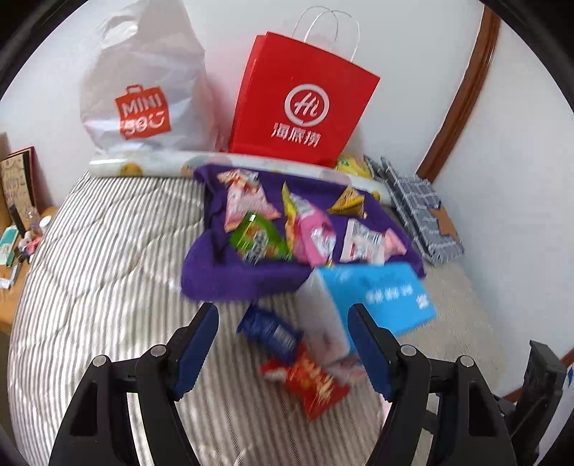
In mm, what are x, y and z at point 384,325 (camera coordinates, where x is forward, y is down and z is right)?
(179, 70, 93)

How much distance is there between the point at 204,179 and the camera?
283 mm

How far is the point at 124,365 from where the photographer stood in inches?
2.41

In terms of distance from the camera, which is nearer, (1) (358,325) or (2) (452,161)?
(1) (358,325)

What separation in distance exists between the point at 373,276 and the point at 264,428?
7.10 inches

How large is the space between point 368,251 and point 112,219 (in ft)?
1.189

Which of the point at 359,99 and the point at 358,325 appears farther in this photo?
the point at 359,99

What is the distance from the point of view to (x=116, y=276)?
0.184m

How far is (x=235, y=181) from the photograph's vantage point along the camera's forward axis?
0.894 ft

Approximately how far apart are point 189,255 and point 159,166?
197 millimetres

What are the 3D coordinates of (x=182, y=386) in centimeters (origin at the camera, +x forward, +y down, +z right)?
(6.2, 4.9, -3.6)

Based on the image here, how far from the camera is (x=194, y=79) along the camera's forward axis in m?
0.232

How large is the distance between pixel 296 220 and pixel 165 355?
194 mm

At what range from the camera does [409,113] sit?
1.639ft

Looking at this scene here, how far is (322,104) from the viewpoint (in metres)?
0.337

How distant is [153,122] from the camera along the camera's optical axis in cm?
25.6

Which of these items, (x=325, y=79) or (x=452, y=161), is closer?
(x=325, y=79)

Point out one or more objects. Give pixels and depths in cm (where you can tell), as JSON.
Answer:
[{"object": "blue box", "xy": [377, 298], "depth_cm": 19.6}, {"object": "purple cloth", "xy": [244, 276], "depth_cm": 19.9}, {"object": "white plastic bag", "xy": [144, 97], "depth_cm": 21.7}, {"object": "rolled sheet", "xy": [144, 165], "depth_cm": 27.7}, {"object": "green packet", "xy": [257, 238], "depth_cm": 22.3}, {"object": "cluttered side table", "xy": [14, 222]}]
